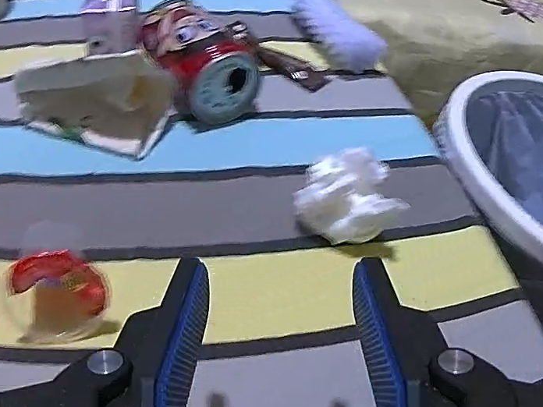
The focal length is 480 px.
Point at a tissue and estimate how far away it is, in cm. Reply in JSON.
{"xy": [339, 203], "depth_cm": 21.8}
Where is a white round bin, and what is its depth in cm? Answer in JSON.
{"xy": [539, 259], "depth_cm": 24.0}
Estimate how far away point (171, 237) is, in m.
0.220
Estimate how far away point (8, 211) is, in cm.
21.4
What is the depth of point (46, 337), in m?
0.167
